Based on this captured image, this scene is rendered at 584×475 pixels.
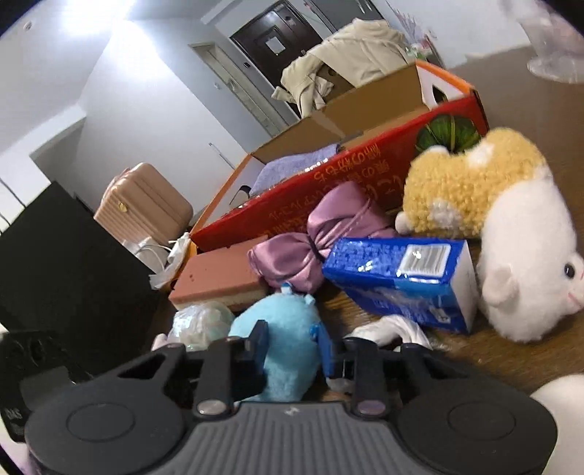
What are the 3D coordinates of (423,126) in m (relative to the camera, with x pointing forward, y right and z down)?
(0.159, 0.093, -0.097)

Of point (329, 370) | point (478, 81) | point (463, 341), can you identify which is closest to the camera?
point (329, 370)

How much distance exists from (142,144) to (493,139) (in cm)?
353.4

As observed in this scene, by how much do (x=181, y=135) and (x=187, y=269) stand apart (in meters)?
2.972

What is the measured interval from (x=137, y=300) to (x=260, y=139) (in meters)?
3.130

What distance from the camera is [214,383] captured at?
67mm

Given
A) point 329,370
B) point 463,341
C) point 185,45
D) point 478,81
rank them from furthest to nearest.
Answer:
point 185,45 → point 478,81 → point 463,341 → point 329,370

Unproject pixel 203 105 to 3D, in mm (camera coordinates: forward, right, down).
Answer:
(2357, -939, -1643)

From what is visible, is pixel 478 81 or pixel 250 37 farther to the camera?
pixel 250 37

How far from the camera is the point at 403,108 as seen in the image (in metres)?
0.336

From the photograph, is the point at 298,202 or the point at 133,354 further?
the point at 133,354

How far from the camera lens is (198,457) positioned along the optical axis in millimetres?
39

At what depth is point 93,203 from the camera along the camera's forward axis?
11.326 ft

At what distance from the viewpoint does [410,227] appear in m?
0.166

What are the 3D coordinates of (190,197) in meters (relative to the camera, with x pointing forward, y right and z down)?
(3.214, -1.316, -0.850)

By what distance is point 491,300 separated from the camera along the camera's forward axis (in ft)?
0.302

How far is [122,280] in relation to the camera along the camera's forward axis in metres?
0.428

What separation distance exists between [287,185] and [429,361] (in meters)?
0.186

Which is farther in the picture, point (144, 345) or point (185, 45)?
point (185, 45)

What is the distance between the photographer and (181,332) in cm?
21.2

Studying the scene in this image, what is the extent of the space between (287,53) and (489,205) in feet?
15.961

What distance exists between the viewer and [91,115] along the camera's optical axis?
7.830 feet

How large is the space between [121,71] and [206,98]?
1152mm
